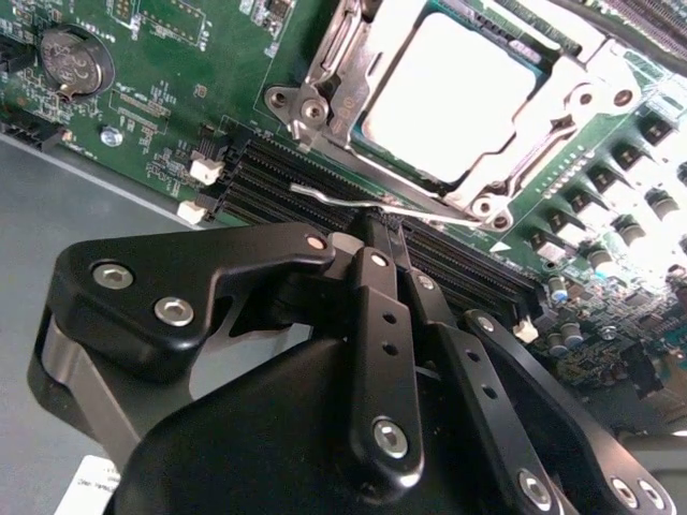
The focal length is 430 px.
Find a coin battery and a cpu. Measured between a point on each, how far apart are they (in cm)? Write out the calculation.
Coin battery: pixel (69, 60), depth ≈ 13.9 cm
Cpu: pixel (450, 91), depth ≈ 12.8 cm
Offset in the image plane ≈ 12.4 cm
Depth offset = 13.9 - 12.8 = 1.1 cm
Distance = √(offset in the image plane² + depth offset²) = √(12.4² + 1.1²) = 12.4 cm
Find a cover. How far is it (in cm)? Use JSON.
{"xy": [335, 64], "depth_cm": 12.9}
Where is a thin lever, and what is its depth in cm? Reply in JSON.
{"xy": [355, 204], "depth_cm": 16.4}
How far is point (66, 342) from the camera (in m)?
0.070
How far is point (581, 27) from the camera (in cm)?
11.8
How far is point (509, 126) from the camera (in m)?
0.133
